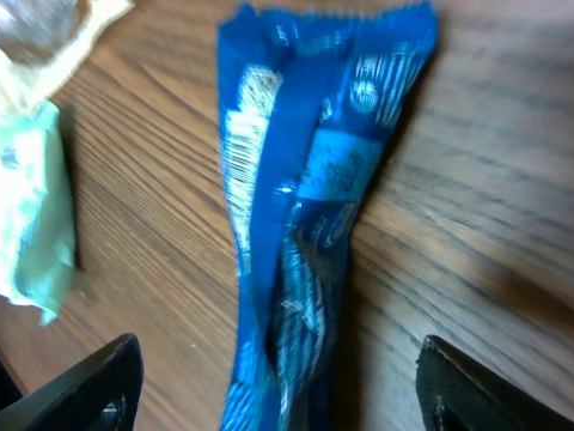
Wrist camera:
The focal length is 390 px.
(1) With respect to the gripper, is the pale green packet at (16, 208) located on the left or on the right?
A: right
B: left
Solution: B
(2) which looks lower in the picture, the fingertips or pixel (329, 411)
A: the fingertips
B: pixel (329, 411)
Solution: B
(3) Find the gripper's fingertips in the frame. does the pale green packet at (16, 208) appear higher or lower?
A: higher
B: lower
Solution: A
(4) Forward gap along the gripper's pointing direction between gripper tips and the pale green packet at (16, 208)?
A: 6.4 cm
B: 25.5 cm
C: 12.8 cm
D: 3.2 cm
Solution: C
